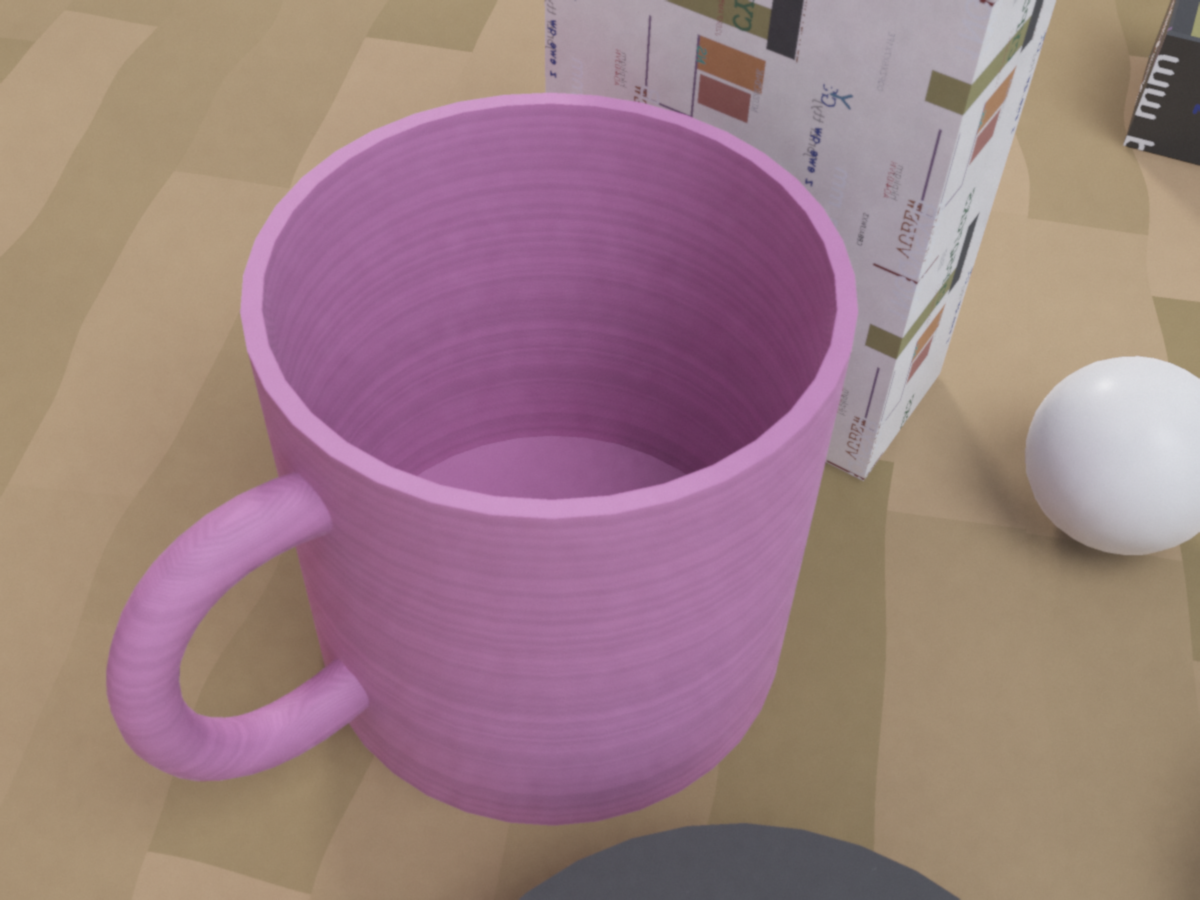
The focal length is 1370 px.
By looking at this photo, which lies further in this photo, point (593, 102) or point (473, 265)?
point (473, 265)

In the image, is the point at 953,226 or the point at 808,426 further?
the point at 953,226

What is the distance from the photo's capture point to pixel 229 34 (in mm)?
398

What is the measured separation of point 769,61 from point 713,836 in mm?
131

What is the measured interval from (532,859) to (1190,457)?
14.2 cm

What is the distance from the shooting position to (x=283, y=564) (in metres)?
0.278

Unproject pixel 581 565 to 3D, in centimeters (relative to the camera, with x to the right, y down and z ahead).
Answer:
(-0.2, 1.5, 18.3)

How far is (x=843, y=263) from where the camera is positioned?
20.7 centimetres

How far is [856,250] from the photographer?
254mm

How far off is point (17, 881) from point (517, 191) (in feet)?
0.483

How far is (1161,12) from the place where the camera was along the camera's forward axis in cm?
41.8

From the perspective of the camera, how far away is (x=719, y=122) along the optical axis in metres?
0.254

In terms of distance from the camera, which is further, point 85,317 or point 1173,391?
point 85,317

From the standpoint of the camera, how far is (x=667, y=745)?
231mm

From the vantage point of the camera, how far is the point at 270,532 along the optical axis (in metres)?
0.188

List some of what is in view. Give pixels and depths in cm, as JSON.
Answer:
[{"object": "mug", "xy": [530, 376], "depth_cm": 28.2}]

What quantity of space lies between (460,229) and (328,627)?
0.075 metres

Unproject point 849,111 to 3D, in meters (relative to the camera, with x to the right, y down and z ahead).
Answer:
(0.043, -0.058, 0.235)
